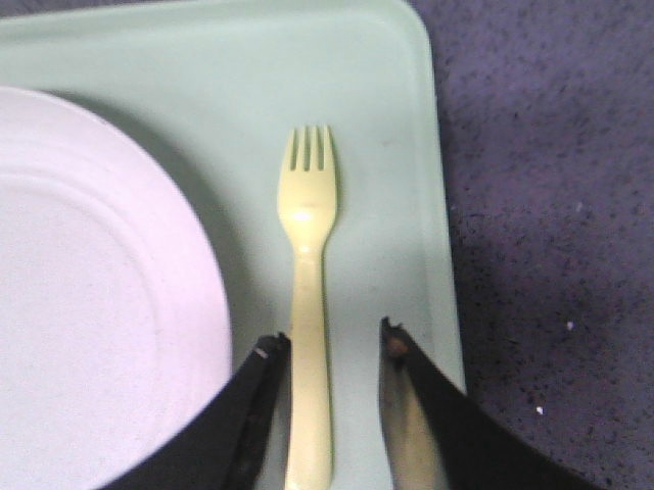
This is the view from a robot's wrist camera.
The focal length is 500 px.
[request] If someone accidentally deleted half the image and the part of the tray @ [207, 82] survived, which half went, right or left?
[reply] Right
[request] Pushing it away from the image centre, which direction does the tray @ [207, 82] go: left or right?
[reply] Left
